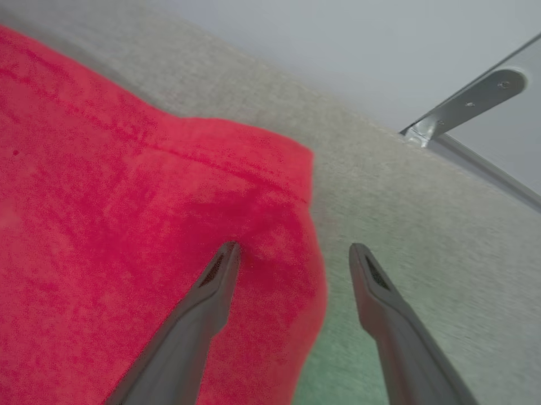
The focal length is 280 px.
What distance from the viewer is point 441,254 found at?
161 millimetres

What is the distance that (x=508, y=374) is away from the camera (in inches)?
6.42

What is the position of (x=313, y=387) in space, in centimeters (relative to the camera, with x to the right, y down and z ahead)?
(2.1, 9.1, 13.3)

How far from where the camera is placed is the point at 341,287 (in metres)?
0.143

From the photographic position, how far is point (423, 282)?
6.19 inches

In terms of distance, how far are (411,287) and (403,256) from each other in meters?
0.018

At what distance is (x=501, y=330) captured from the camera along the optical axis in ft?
0.547

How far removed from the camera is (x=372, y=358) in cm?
14.2

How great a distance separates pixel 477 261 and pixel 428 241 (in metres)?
0.040

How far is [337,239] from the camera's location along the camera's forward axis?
0.489 ft

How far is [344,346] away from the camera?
0.460ft

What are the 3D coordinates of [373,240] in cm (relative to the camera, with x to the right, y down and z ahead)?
(5.9, 2.2, 15.4)

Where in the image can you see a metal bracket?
(465, 103)

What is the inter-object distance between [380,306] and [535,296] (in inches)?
7.29
